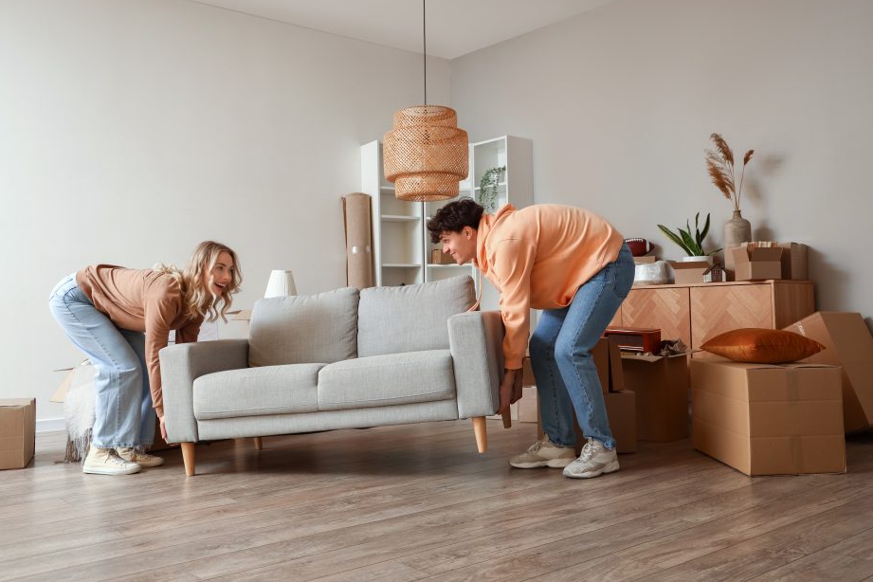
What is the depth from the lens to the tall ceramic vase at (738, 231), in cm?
437.5
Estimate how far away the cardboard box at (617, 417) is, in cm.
318.9
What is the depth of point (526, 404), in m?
4.004
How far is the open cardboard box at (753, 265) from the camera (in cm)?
400.0
